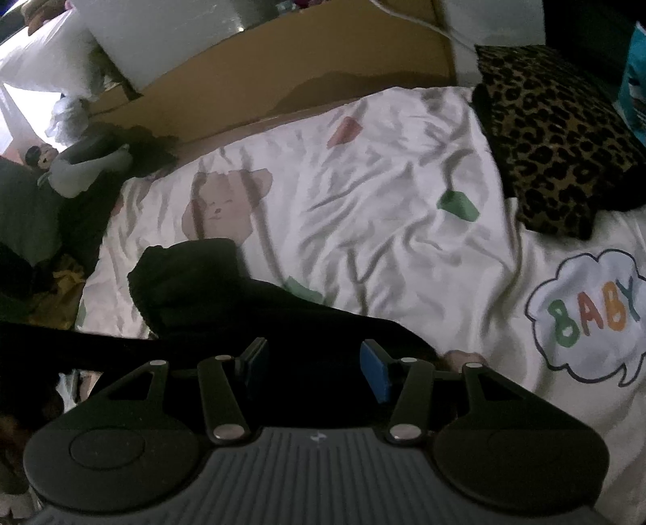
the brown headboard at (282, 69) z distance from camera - 20.1 inches
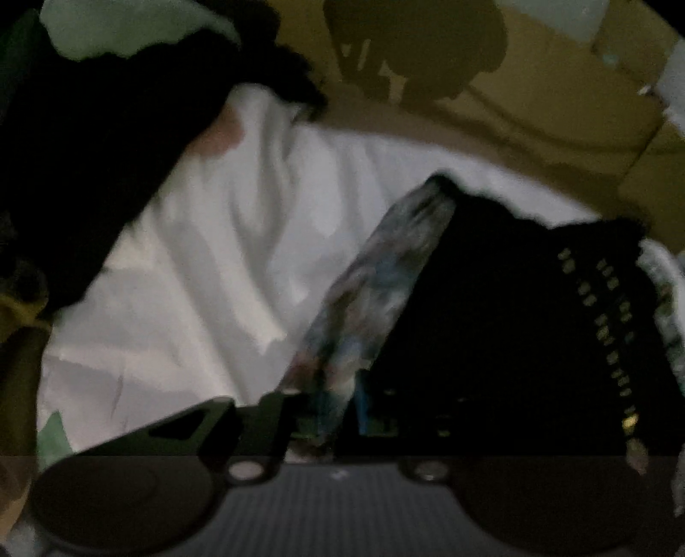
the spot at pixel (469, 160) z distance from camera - 12.5 inches
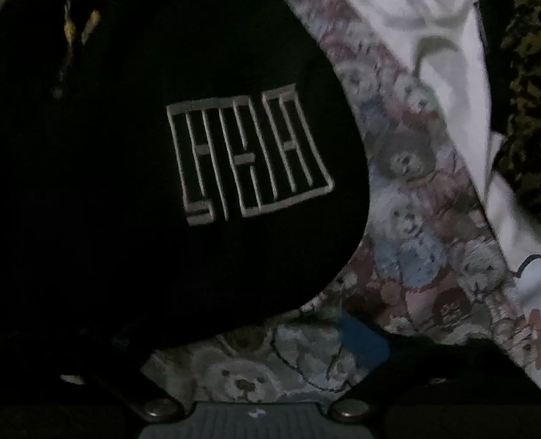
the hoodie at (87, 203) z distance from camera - 6.6 inches
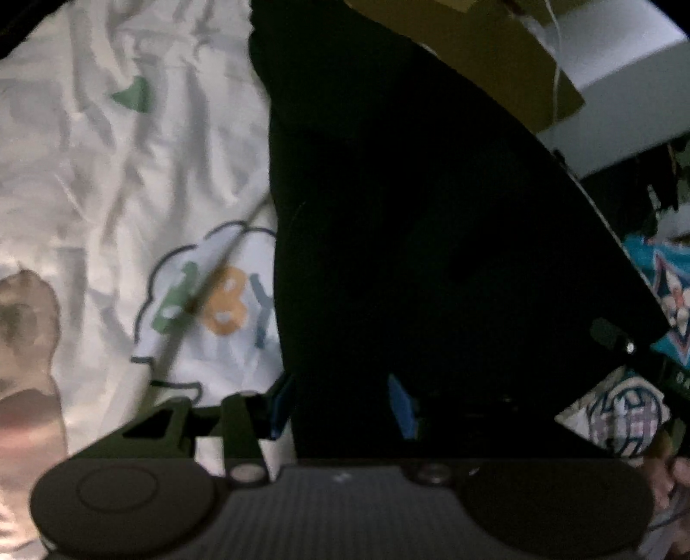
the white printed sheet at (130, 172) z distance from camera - 6.9 inches
